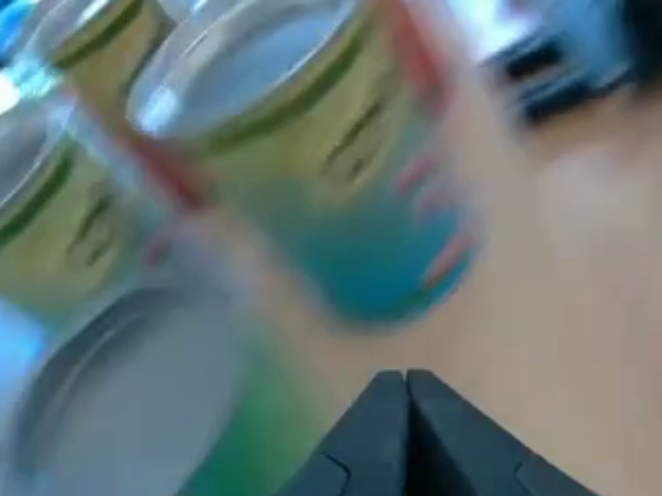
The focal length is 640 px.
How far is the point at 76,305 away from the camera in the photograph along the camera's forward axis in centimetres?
21.1

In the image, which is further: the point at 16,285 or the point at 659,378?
the point at 659,378

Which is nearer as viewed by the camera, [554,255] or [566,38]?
[554,255]

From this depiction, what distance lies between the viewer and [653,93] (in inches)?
16.45

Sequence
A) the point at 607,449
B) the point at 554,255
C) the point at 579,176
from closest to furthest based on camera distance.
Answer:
the point at 607,449
the point at 554,255
the point at 579,176

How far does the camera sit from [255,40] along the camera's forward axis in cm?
17.6

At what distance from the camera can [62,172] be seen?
19.4cm

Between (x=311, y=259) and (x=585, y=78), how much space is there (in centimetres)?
32.6

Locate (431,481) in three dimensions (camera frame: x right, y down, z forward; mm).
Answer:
(13, 30, 81)

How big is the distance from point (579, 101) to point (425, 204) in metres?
0.303

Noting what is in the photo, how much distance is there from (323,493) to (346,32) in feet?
0.401

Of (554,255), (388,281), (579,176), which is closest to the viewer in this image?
(388,281)

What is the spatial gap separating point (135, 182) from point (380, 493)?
184 mm

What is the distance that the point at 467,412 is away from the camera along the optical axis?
0.279 ft

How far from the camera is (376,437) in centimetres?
7.6

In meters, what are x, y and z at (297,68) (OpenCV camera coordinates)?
(-0.008, -0.042, 0.155)

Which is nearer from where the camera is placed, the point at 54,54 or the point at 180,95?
the point at 180,95

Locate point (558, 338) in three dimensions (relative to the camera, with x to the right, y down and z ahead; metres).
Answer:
(0.124, 0.050, 0.345)

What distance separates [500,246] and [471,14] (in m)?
0.392

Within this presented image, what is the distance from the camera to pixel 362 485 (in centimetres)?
6.4

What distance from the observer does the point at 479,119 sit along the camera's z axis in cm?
26.2

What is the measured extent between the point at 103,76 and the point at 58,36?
0.080ft

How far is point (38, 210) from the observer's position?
0.621 feet
